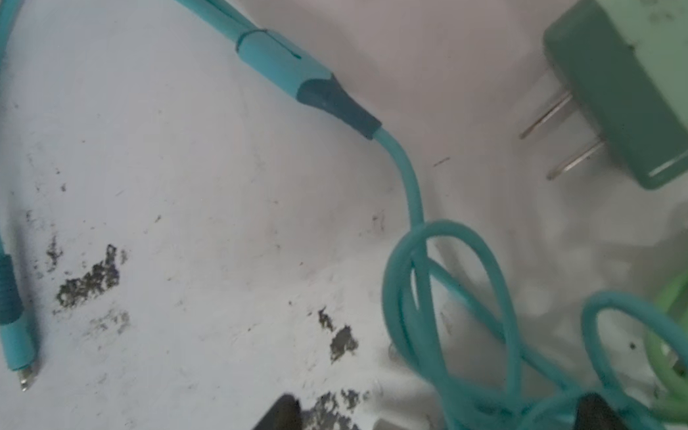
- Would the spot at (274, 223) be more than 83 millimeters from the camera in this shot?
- yes
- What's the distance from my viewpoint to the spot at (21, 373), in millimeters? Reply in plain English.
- The spot at (21, 373) appears at a camera distance of 171 millimeters.
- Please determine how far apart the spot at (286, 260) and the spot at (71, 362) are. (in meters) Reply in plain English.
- The spot at (286, 260) and the spot at (71, 362) sit about 0.078 meters from each other.
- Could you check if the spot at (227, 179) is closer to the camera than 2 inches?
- no
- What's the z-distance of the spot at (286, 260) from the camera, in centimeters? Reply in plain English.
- From the lens, the spot at (286, 260) is about 13.8 centimeters away.
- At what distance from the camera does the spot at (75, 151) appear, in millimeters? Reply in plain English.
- The depth of the spot at (75, 151) is 156 millimeters.
